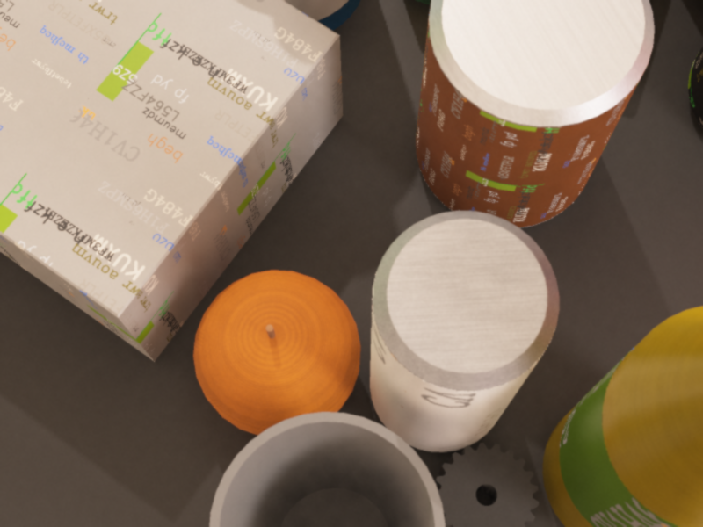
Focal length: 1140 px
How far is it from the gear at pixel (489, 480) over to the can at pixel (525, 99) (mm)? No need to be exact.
~141 millimeters
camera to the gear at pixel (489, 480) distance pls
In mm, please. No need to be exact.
416 millimeters, roughly.
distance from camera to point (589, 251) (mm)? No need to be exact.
Estimated at 464 millimeters.
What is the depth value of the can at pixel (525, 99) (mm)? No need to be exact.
The can at pixel (525, 99) sits about 364 millimeters away.
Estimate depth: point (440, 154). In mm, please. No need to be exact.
Point (440, 154) sits about 427 millimeters away.
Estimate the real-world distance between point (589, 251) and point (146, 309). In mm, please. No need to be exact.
It's about 180 millimeters.
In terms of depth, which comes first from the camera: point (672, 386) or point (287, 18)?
Point (672, 386), it seems.
